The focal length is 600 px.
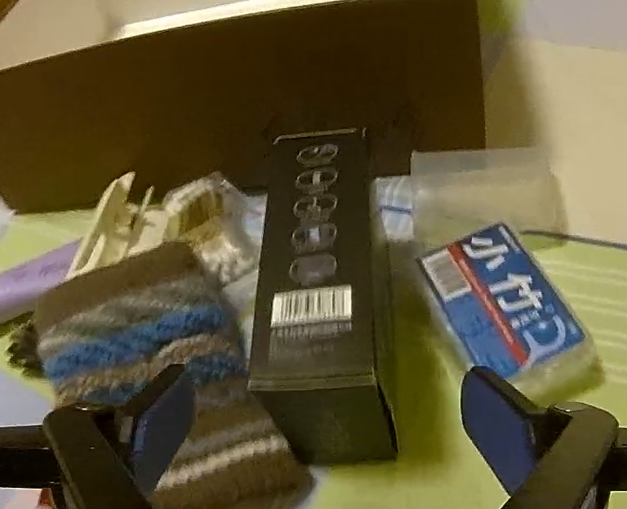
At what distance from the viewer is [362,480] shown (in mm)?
250

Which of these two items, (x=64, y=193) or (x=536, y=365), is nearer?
(x=536, y=365)

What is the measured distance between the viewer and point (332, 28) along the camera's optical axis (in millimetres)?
278

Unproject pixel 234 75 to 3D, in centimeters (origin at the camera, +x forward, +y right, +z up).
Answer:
(30.6, -4.1, 9.3)

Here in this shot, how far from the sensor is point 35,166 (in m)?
0.379

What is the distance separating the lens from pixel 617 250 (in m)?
0.289

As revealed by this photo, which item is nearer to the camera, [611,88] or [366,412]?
[366,412]

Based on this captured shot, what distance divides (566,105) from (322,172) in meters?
0.197

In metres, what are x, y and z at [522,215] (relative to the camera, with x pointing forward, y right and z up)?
(0.301, 0.107, 0.019)

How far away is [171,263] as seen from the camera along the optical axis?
0.300 m

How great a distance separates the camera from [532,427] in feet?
0.309

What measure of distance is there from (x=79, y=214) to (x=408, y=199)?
8.93 inches

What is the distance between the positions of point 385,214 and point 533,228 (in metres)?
0.084

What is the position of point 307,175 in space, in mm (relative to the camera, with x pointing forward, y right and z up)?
(260, -3, 34)

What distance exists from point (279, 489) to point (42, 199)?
10.71 inches

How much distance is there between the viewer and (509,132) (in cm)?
35.8

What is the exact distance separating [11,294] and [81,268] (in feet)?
0.174

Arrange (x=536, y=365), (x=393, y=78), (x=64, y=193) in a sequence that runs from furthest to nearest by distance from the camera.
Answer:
(x=64, y=193)
(x=393, y=78)
(x=536, y=365)

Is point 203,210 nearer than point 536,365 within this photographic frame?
No

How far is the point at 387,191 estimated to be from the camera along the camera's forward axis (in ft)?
1.158

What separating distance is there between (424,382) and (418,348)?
0.061ft

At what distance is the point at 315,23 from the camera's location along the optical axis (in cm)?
27.6

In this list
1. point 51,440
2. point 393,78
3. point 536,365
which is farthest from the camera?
point 393,78
